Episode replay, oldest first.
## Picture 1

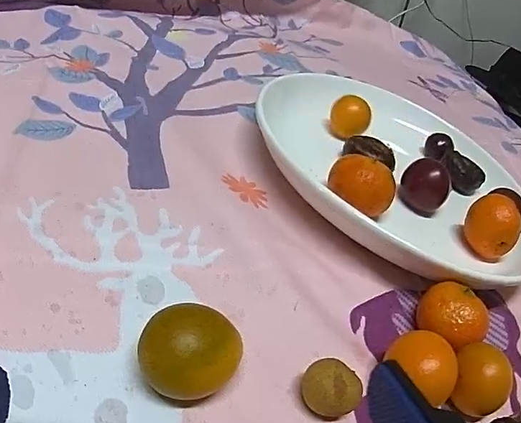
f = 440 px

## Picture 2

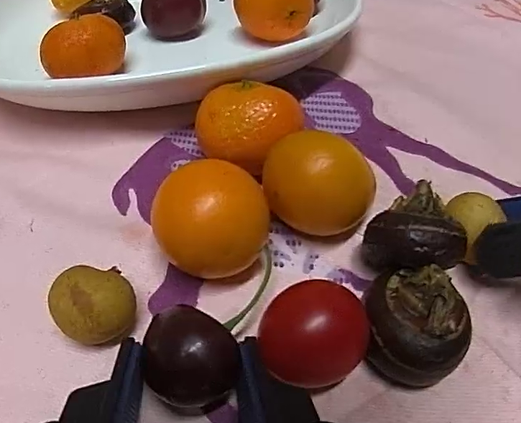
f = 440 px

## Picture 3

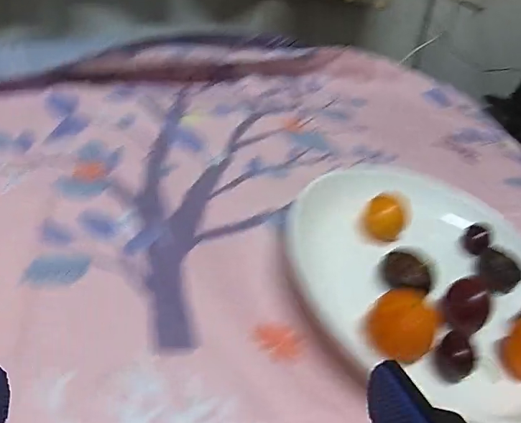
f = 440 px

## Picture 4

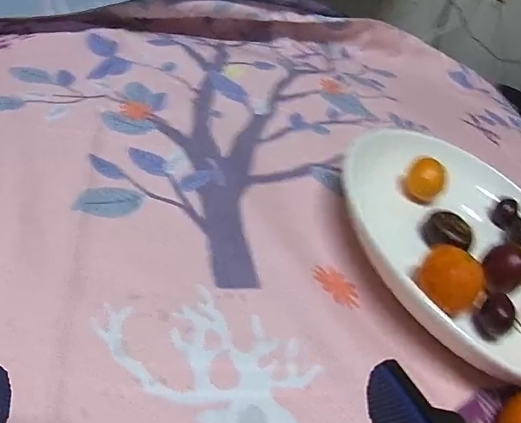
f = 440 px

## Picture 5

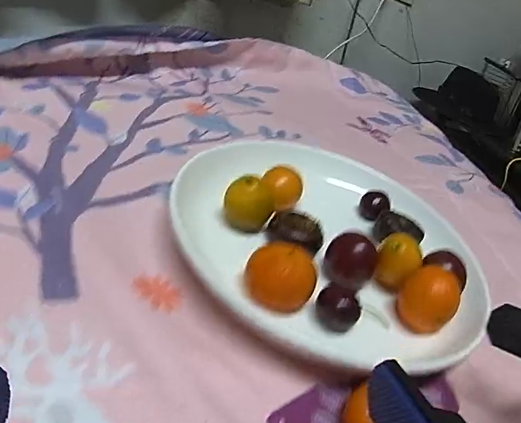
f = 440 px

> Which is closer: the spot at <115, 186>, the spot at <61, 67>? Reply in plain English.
I'd say the spot at <115, 186>.
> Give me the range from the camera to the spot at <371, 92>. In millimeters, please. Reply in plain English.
I'd estimate 761 millimetres.
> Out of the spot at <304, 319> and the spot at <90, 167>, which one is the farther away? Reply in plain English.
It would be the spot at <90, 167>.
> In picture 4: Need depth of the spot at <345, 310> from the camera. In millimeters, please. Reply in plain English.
241 millimetres or so.
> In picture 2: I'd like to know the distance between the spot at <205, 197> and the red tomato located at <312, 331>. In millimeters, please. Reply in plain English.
roughly 50 millimetres
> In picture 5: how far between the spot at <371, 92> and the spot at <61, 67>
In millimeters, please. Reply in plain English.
It comes to 522 millimetres.
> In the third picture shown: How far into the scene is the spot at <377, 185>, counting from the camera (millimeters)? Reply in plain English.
Estimated at 379 millimetres.
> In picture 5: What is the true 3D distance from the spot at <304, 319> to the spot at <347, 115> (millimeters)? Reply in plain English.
Estimated: 441 millimetres.
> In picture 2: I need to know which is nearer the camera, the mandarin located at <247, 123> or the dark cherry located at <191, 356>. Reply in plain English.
The dark cherry is nearer.
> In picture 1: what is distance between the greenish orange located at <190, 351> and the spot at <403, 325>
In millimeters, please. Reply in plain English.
Somewhere around 136 millimetres.
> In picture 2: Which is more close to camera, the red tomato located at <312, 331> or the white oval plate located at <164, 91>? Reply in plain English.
The red tomato sits closer.
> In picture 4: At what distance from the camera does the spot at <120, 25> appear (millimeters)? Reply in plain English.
Looks like 437 millimetres.
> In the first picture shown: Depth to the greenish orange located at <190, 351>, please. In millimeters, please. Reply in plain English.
Roughly 150 millimetres.
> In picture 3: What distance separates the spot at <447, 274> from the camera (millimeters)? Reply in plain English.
Looks like 339 millimetres.
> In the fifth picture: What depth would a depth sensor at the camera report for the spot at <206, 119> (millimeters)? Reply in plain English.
Roughly 482 millimetres from the viewpoint.
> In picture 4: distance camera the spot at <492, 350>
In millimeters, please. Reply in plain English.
247 millimetres.
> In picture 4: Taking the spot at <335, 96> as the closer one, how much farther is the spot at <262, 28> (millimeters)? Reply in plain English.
It's 79 millimetres deeper.
